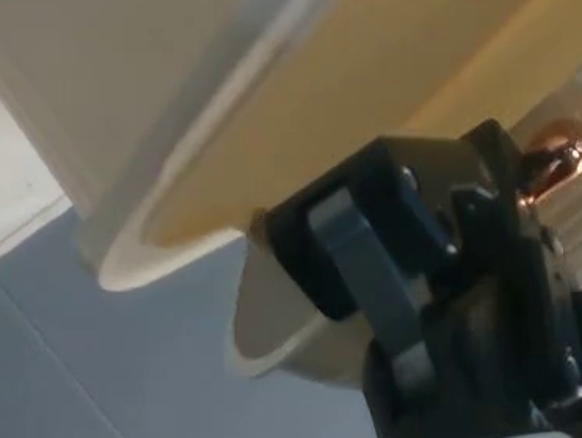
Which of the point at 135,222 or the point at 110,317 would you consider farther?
the point at 110,317

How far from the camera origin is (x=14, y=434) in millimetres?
1350

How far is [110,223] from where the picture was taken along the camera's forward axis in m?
0.32

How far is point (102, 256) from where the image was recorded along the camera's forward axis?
1.079 feet

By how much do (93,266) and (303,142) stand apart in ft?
0.57

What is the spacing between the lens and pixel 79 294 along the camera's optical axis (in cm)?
134.8

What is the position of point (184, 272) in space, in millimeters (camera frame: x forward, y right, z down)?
(1322, -147, 74)

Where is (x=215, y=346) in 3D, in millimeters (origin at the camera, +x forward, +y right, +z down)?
(1310, -104, 175)

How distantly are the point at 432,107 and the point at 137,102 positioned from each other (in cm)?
23.4

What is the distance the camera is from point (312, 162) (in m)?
0.48

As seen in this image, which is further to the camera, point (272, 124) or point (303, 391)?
point (303, 391)

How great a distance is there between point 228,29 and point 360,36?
0.23 meters

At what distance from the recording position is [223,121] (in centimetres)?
29.0

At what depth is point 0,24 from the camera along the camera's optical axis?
0.34m

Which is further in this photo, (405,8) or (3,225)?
(3,225)

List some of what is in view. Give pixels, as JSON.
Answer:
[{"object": "knob", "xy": [557, 160]}]

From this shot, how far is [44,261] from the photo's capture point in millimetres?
1360

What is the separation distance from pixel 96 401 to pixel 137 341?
0.10 meters
